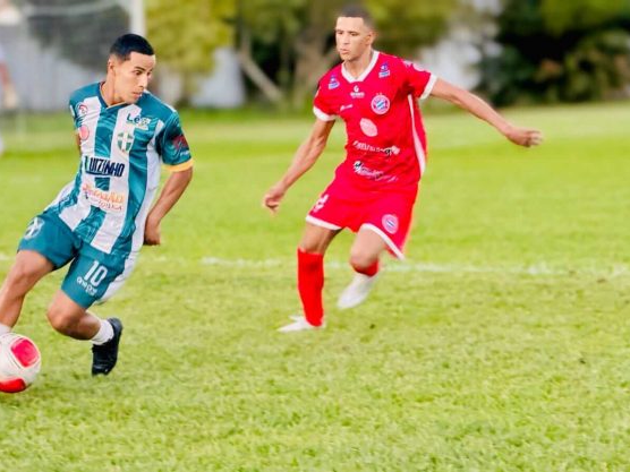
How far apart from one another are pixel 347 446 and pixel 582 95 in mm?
52060

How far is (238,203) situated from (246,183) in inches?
89.0

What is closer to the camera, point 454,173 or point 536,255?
point 536,255

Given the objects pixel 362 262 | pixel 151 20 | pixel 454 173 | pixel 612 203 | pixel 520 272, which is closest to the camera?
pixel 362 262

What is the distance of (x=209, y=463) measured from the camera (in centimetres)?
454

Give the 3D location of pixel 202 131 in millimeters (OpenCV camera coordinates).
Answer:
(-2673, -2472, 31929)

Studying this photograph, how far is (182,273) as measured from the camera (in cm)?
886

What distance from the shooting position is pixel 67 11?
1005 inches

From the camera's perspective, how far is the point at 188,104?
48.8 metres

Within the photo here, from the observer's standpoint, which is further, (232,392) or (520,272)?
(520,272)

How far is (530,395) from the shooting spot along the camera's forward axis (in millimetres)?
5435

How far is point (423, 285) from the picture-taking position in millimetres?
8393

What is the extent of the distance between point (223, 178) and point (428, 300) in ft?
29.4

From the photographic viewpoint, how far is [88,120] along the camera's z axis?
18.8ft

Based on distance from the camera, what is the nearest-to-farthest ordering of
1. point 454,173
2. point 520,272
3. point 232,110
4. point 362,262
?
point 362,262 < point 520,272 < point 454,173 < point 232,110

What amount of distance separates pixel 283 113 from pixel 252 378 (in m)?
40.5

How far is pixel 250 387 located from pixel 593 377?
1.47 meters

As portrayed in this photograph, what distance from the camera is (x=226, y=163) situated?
19.6 m

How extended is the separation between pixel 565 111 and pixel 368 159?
37.4 metres

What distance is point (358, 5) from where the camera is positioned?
7.05m

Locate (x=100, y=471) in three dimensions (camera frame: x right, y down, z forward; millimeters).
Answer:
(-712, 781, 4470)

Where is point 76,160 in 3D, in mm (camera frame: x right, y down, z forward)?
(-3497, -1113, 19788)

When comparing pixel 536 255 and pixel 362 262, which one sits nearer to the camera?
pixel 362 262
